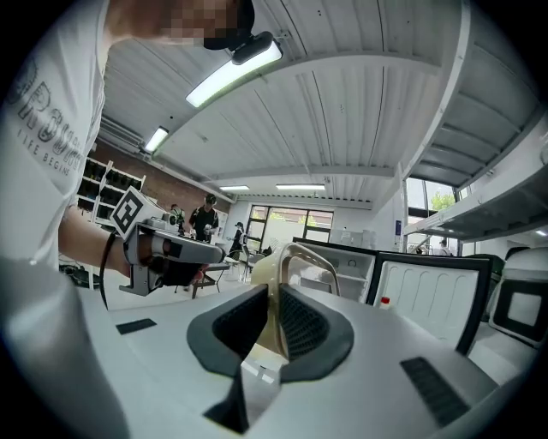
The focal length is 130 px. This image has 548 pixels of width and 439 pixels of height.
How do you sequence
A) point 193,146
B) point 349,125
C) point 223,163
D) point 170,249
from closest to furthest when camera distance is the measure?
point 170,249, point 349,125, point 193,146, point 223,163

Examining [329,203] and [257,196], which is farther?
[257,196]

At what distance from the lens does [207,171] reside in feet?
12.437

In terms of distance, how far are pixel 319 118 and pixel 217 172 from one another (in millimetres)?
3344

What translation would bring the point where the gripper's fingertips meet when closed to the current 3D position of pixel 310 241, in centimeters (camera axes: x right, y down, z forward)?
(17.7, 5.6, 50.0)

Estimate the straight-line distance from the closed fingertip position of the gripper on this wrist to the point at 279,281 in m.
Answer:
0.011

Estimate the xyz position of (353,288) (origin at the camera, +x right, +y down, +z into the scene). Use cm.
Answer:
(44.4, 39.7, 61.9)

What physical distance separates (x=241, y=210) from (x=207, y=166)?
6.850 ft

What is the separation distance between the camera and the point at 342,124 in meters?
1.470

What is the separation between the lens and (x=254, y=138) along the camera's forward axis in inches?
85.41

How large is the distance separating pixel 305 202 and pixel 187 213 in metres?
4.215

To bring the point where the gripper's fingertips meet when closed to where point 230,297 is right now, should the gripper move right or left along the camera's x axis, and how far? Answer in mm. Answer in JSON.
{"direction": "left", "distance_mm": 24}

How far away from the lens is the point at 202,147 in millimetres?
2565

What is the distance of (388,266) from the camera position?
1.224ft

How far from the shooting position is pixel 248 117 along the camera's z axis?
171.5 centimetres

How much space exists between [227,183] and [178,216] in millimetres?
1861

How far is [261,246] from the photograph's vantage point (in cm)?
471.0

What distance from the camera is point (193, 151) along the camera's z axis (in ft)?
8.975

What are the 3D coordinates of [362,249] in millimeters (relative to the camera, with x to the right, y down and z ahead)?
(390, 135, 505)

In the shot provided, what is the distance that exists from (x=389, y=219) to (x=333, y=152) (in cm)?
285.7

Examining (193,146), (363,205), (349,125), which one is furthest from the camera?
(363,205)

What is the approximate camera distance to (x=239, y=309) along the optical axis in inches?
2.76

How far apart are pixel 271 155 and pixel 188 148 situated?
82.34 inches

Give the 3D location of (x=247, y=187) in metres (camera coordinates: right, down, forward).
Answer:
(-0.834, -0.935, 3.737)

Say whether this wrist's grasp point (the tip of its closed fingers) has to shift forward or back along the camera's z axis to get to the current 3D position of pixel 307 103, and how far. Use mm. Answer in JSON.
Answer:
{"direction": "forward", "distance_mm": 1192}

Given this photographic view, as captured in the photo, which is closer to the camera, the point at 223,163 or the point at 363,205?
the point at 223,163

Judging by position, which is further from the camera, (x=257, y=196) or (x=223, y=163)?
(x=257, y=196)
